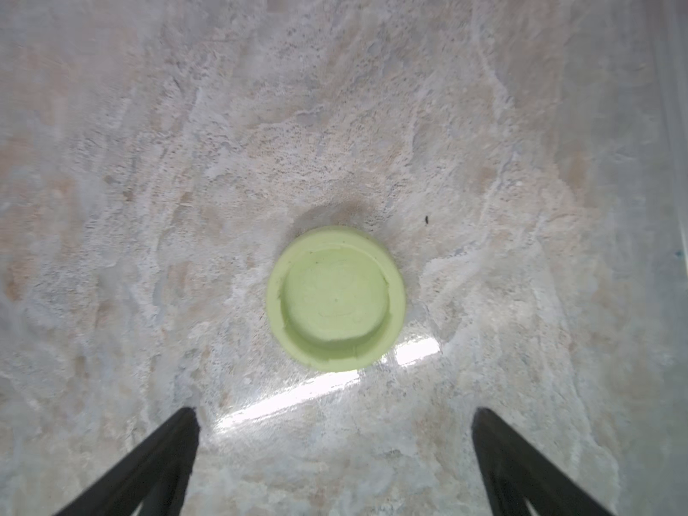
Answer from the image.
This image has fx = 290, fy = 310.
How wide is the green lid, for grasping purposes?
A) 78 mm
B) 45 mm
A
